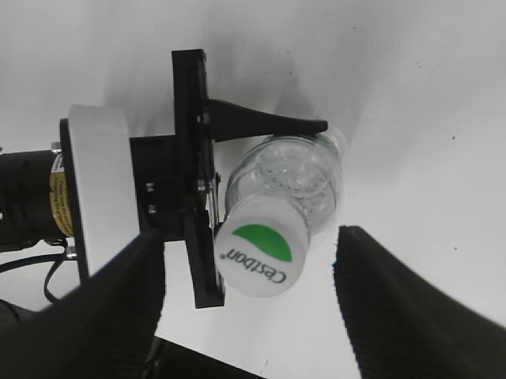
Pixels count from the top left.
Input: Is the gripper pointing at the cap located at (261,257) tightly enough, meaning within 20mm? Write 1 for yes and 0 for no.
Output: 1
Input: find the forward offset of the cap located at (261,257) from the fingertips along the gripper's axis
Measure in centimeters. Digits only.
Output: 0.7
